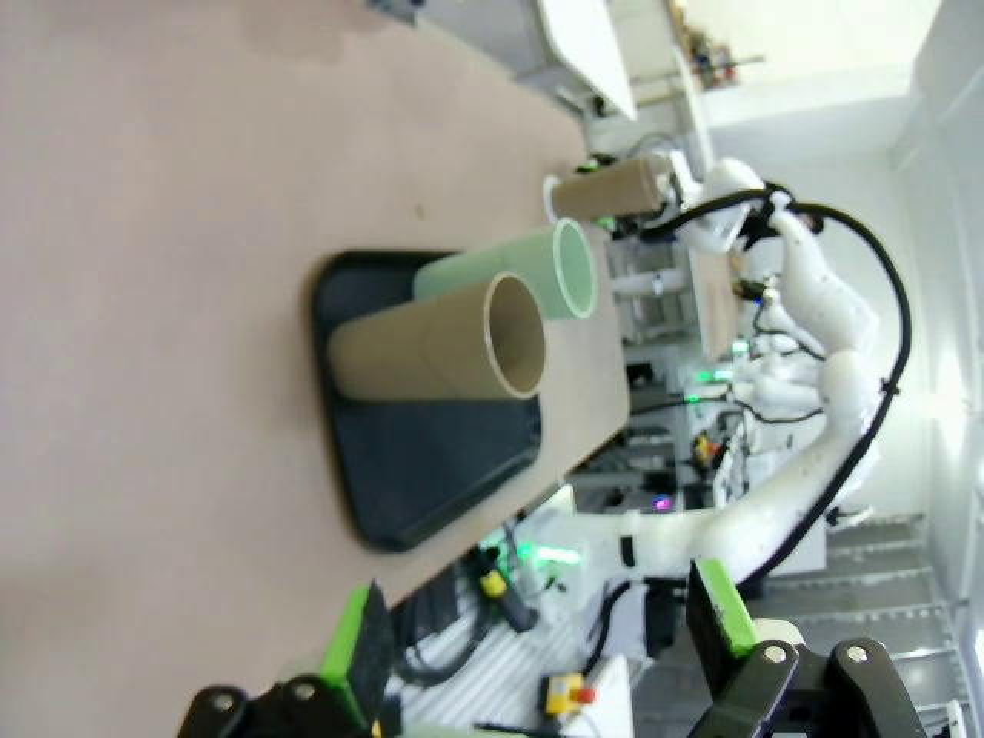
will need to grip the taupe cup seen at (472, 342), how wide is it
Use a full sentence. The span of the taupe cup seen at (472, 342) from edge to edge is 7.1cm.
